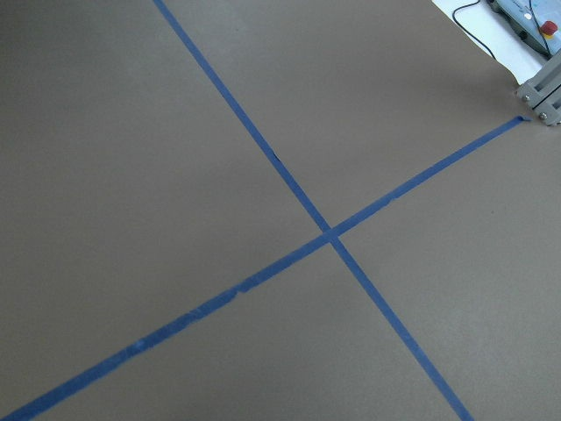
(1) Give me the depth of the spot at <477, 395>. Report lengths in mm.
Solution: Approximately 338 mm.
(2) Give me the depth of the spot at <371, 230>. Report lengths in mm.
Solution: Approximately 390 mm.
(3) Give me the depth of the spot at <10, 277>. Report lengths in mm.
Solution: Approximately 288 mm.
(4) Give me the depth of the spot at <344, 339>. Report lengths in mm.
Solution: Approximately 331 mm.
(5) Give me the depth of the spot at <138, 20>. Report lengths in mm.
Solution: Approximately 441 mm.
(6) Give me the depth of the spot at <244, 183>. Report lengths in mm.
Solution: Approximately 377 mm.
